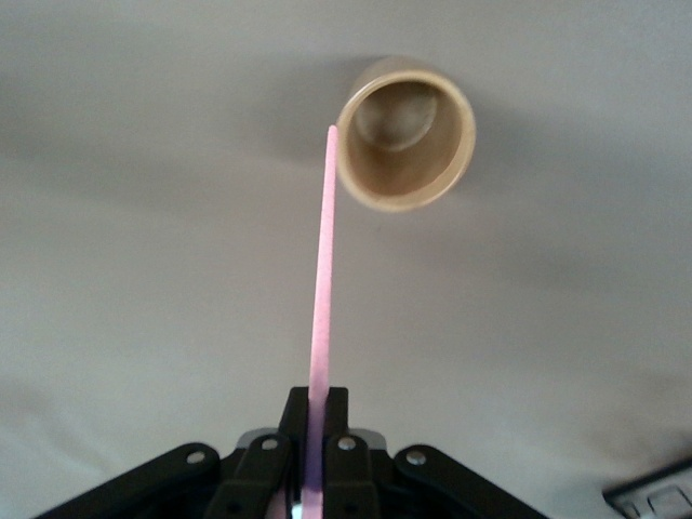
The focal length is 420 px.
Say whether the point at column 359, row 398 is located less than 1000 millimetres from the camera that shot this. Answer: Yes
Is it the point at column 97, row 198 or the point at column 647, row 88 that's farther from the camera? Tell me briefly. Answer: The point at column 97, row 198, by depth.
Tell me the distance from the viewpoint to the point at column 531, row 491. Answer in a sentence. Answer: The point at column 531, row 491 sits about 601 millimetres away.
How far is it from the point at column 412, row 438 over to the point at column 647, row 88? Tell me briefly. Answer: Roughly 467 millimetres.
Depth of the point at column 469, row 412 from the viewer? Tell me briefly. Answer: 528 millimetres from the camera.
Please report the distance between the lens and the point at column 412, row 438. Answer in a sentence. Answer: I'd estimate 560 millimetres.
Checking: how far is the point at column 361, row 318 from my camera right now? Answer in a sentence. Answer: It's 466 millimetres away.
